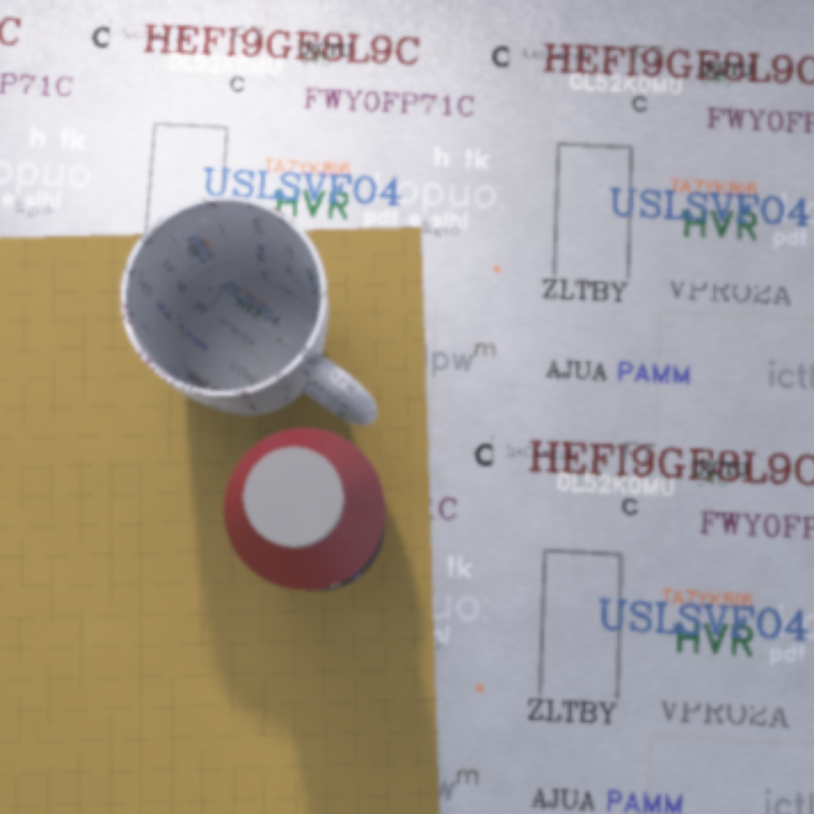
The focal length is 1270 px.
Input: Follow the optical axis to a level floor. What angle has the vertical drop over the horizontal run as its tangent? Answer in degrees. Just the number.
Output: 82
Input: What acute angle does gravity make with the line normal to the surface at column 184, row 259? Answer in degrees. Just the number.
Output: 86
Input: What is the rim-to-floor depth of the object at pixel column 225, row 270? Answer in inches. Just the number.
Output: 3.7
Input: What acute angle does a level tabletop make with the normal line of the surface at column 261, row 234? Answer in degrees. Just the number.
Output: 3
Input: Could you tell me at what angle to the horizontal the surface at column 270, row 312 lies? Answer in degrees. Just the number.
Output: 0
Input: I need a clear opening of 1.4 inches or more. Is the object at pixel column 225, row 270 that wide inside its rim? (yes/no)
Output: Yes
